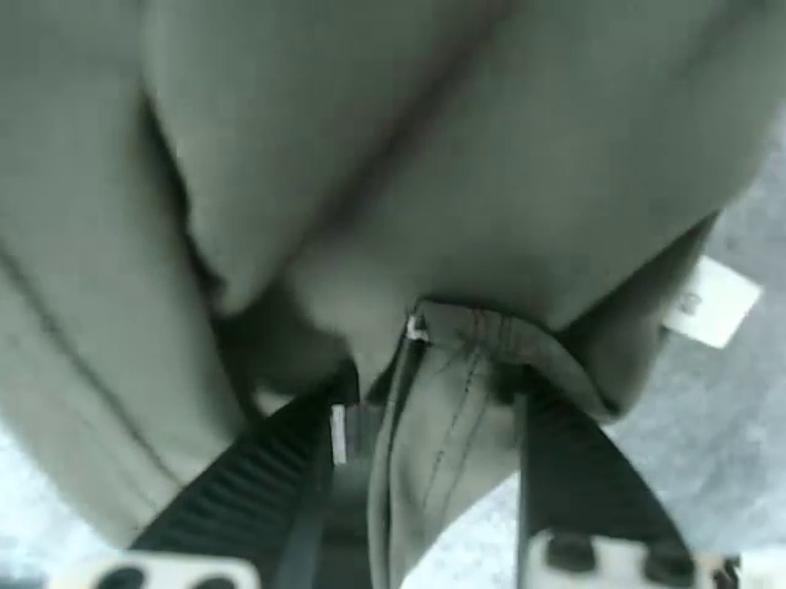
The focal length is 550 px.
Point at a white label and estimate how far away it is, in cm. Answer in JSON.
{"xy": [712, 301], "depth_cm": 12.7}
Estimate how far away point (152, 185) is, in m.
0.097
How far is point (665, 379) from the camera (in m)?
0.137
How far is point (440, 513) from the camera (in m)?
0.139
